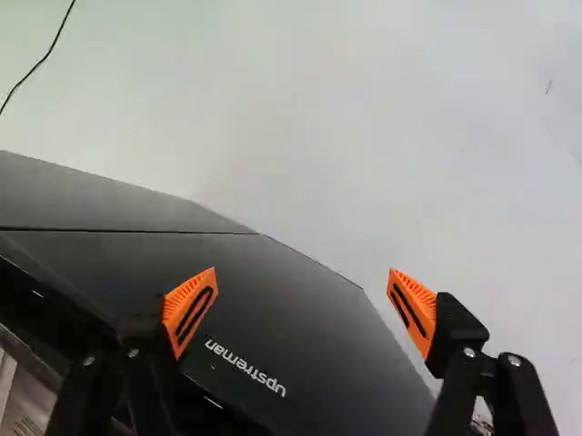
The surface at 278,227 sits 919 millimeters from the camera.
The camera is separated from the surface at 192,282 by 153 millimeters.
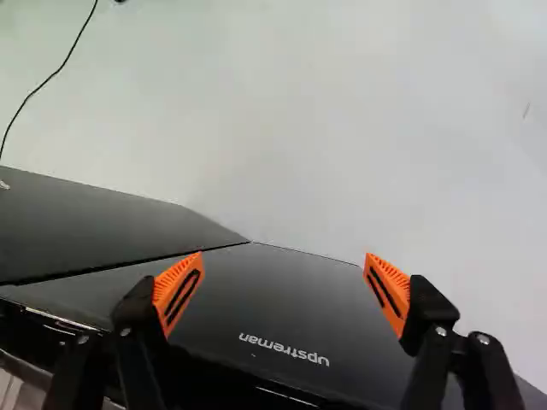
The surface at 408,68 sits 906 millimeters from the camera.
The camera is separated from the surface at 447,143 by 857 millimeters.
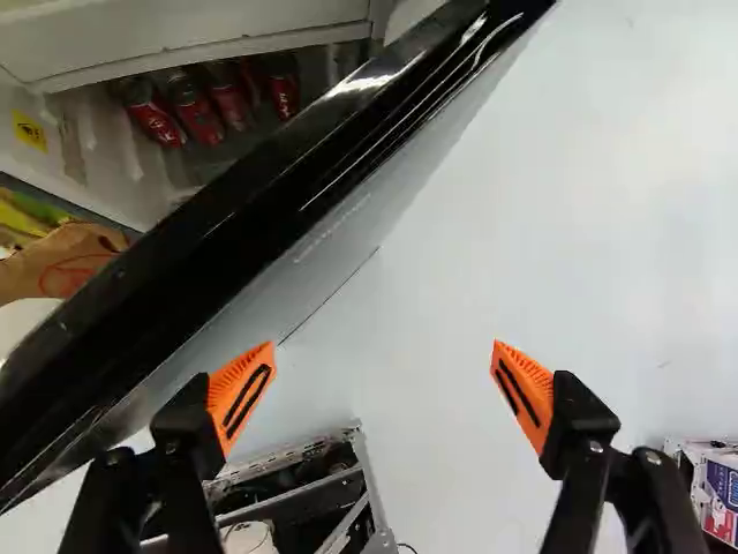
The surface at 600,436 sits 115 millimeters from the camera.
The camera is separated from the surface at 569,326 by 1058 millimeters.
